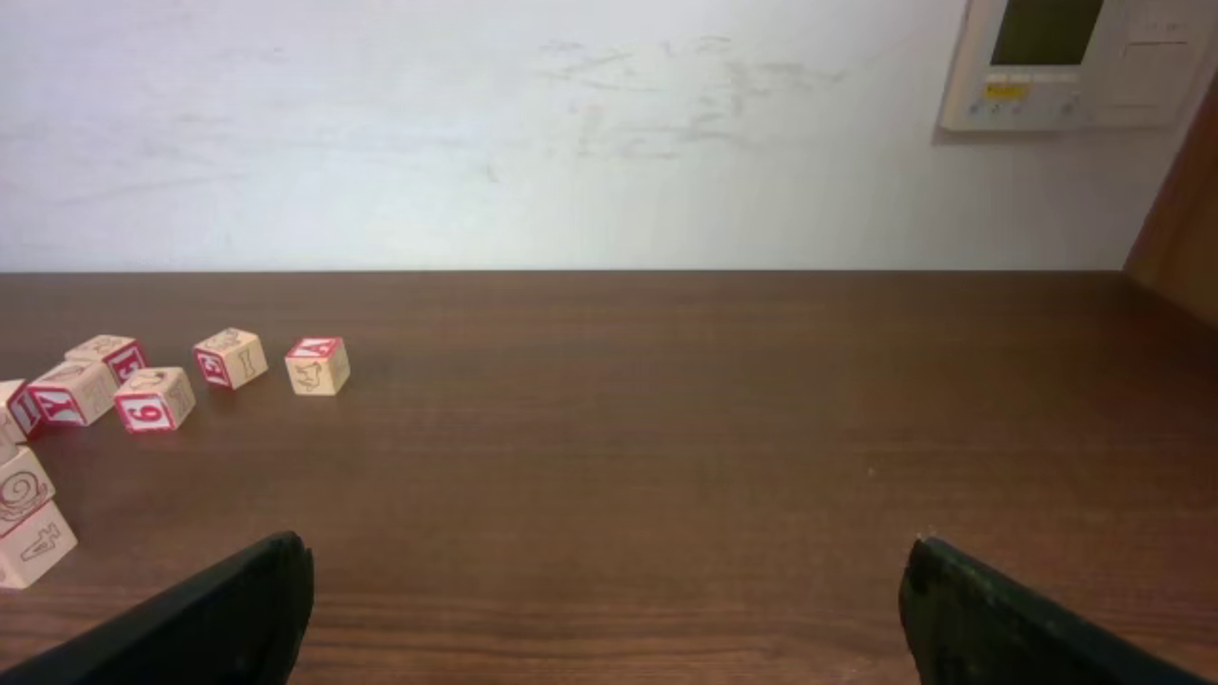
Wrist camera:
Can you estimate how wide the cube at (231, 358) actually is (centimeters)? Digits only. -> 4.4
